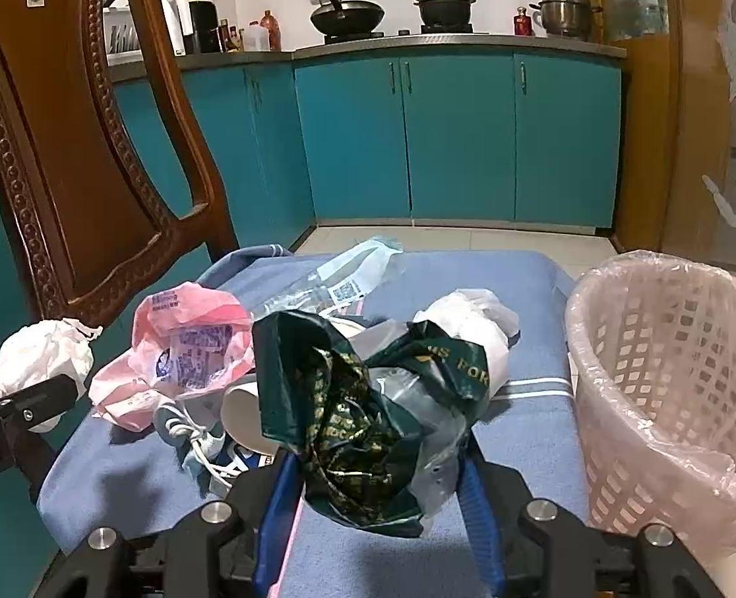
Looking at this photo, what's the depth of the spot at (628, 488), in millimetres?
198 mm
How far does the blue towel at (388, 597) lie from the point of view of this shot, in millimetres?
161 mm
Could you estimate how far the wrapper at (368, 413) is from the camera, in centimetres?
9.7 cm
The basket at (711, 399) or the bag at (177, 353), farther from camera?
the basket
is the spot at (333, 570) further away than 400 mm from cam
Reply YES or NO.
NO
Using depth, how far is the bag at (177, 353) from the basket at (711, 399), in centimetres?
49.0 cm
